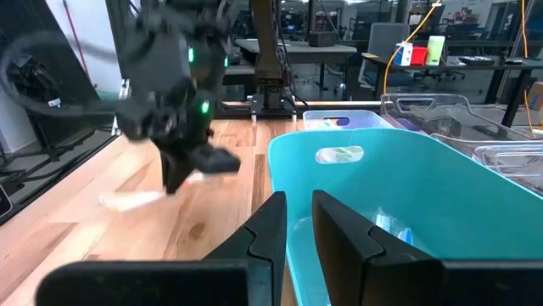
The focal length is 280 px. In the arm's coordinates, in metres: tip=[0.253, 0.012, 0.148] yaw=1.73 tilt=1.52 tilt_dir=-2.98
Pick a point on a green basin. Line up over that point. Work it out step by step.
Green basin: at (382, 170)
Going straight down, the gripper lands: below the image
Error right in the image: about 0.120 m
Error up in the image: about 0.215 m
Image right, in the arm's axes = (cos(yaw), sin(yaw)) = (cos(1.73), sin(1.73)) = (-0.159, 0.987)
Image up, in the arm's axes = (-sin(yaw), cos(yaw)) = (-0.987, -0.159)
Move = error right * image right + error up * image up = 0.120 * (-0.159, 0.987) + 0.215 * (-0.987, -0.159) = (-0.231, 0.084) m
New position = tip + move = (0.253, 0.012) + (-0.231, 0.084) = (0.022, 0.096) m
Length of the move = sqrt((-0.231)^2 + 0.084^2) = 0.246 m
Lined up before moving (within 0.02 m)? 0.246 >= 0.02, so no
